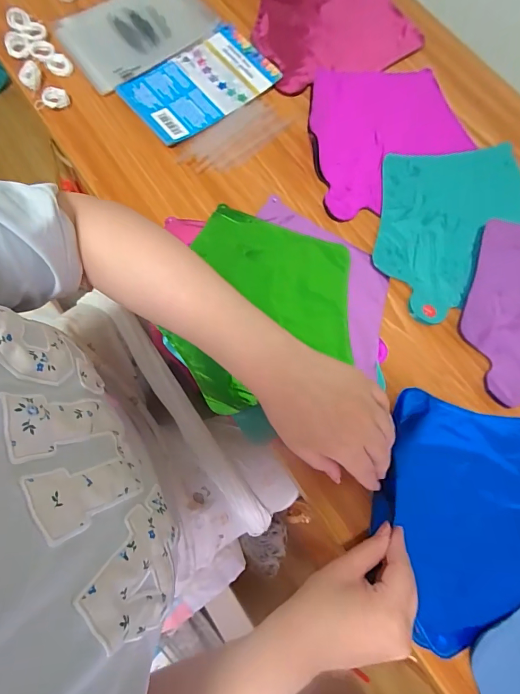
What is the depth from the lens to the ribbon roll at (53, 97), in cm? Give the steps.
Edges: (39, 100), (70, 100)
Physical size across the line of sight ≈ 4.0 cm
Apparent size = 70 − 39 = 31 px
Focal length ≈ 380 px
Depth = focal length × physical size ÷ apparent size = 380 × 4.0 ÷ 31 = 49.0 cm
